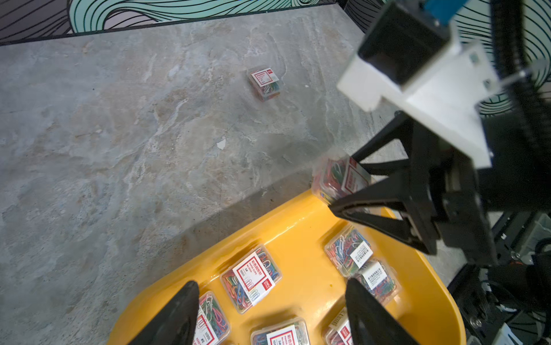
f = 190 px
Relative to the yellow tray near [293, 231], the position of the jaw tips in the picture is lower.
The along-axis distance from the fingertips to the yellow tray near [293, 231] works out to 16.6 centimeters.
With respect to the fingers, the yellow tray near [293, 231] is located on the right.
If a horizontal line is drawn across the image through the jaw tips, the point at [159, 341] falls below it.
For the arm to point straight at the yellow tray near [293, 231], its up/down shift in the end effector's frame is 11.7 centimeters down.
